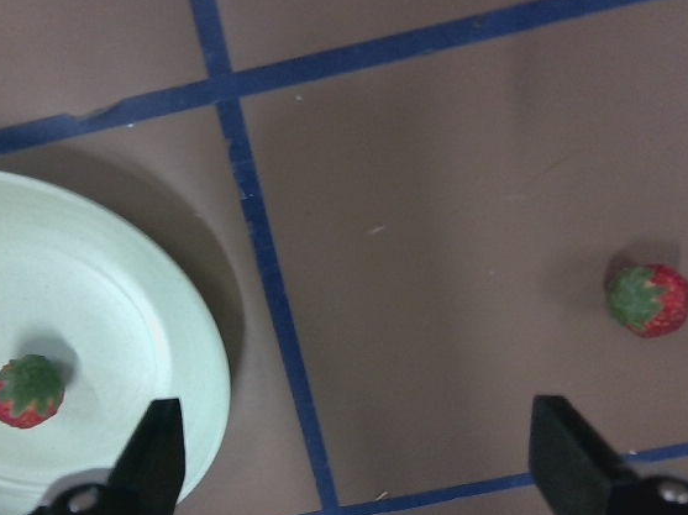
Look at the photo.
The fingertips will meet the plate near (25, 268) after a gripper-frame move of 13.9cm to the left, 2.0cm up and 9.4cm forward.
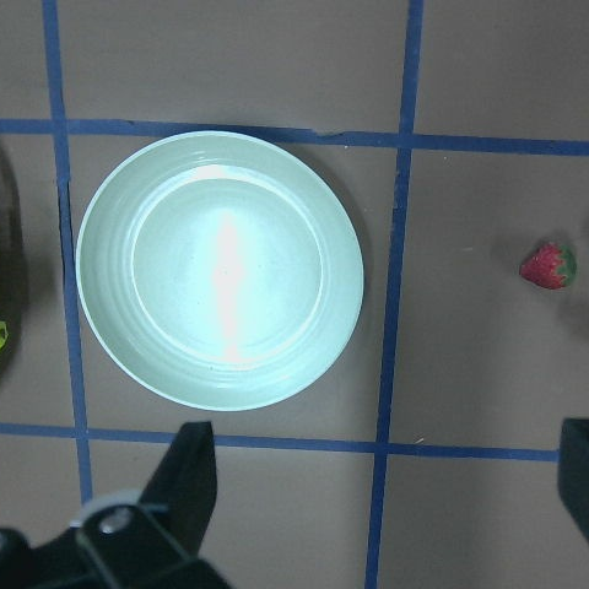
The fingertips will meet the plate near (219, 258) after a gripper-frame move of 10.7cm to the left, 1.0cm up and 25.7cm forward.
